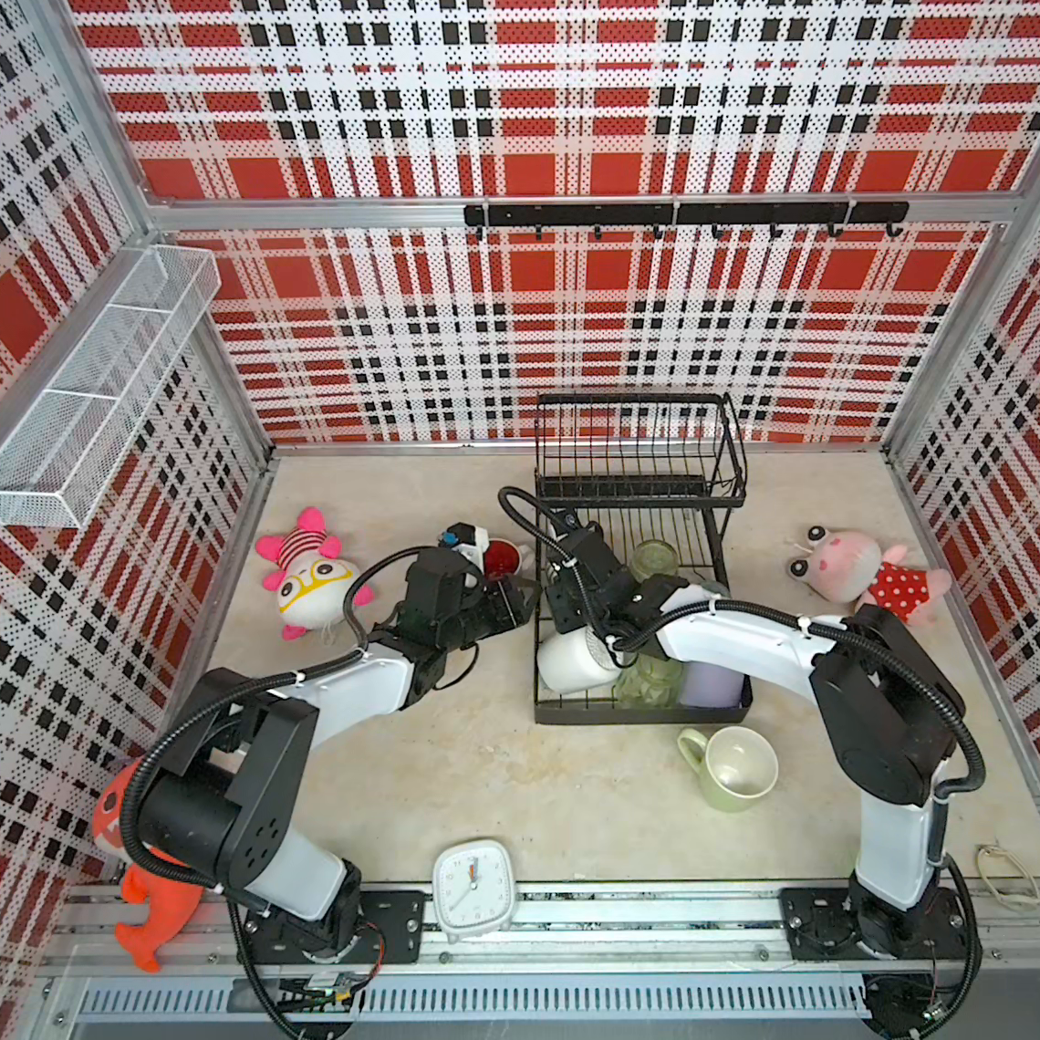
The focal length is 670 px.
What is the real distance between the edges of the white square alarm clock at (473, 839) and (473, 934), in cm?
9.3
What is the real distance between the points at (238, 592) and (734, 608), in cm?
78.8
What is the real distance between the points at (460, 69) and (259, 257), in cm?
40.2
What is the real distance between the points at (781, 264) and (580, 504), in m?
0.509
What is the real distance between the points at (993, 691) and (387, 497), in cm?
99.7
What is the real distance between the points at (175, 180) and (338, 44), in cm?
29.6
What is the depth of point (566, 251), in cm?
98.7
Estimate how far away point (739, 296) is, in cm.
105.3
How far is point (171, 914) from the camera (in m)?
0.740
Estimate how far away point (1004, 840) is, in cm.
82.0
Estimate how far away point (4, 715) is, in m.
0.690
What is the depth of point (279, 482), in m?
1.210
